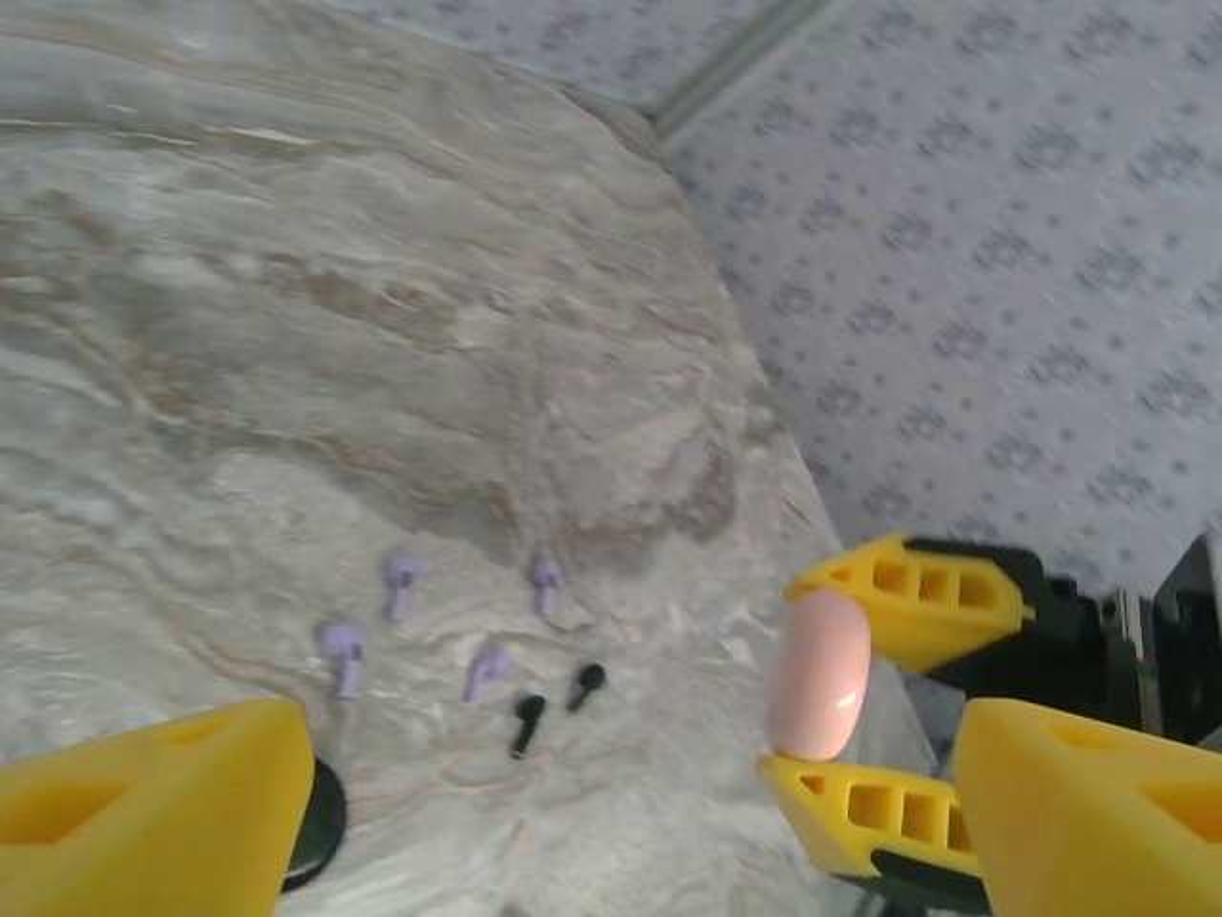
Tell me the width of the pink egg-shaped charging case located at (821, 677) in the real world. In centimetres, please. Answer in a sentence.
The physical width of the pink egg-shaped charging case located at (821, 677) comes out to 2.1 cm.

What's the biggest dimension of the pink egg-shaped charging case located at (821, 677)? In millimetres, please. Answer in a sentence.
The overall length of the pink egg-shaped charging case located at (821, 677) works out to 42 mm.

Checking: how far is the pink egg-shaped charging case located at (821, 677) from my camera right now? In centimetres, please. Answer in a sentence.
The pink egg-shaped charging case located at (821, 677) is at a depth of 18.0 cm.

